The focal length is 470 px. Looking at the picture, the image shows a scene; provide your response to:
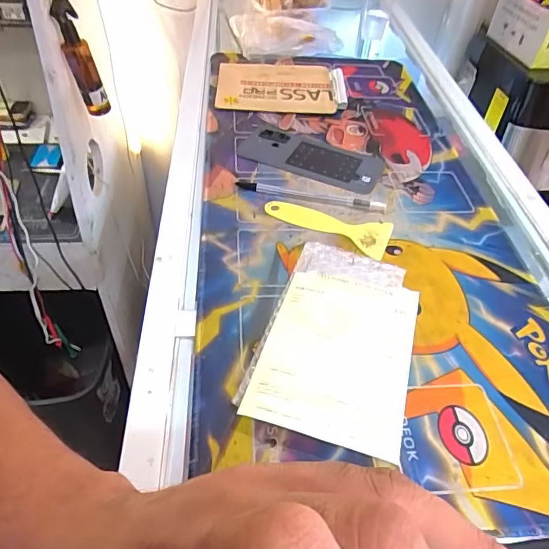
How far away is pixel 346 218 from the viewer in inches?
18.70

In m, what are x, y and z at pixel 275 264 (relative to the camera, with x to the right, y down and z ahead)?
(0.001, -0.009, 0.419)

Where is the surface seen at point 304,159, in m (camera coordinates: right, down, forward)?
(0.035, -0.130, 0.534)

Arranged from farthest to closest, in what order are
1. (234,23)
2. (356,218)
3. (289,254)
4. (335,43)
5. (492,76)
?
(492,76), (234,23), (335,43), (356,218), (289,254)

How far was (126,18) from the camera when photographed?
1.048 metres

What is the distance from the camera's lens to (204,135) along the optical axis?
56.7cm

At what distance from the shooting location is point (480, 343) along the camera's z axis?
0.364 m

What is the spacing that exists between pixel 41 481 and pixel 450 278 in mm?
343

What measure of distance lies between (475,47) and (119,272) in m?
0.858

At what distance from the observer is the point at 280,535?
0.284 ft

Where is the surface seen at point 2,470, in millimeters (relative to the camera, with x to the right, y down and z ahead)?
(-116, 84, 202)

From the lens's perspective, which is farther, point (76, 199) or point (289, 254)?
point (76, 199)

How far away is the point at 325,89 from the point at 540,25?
451 mm

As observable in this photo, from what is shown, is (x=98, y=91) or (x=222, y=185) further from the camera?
(x=98, y=91)

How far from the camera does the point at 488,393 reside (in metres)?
0.334

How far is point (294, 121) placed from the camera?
1.957 ft

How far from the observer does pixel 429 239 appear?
0.448m

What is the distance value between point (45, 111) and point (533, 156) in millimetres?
1101

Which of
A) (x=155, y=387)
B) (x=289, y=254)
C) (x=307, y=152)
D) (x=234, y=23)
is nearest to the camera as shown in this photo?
(x=155, y=387)

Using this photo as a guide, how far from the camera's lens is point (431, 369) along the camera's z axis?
0.346 metres

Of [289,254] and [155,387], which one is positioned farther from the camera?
[289,254]

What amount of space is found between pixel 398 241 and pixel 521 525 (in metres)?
0.253

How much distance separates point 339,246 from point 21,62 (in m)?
0.961
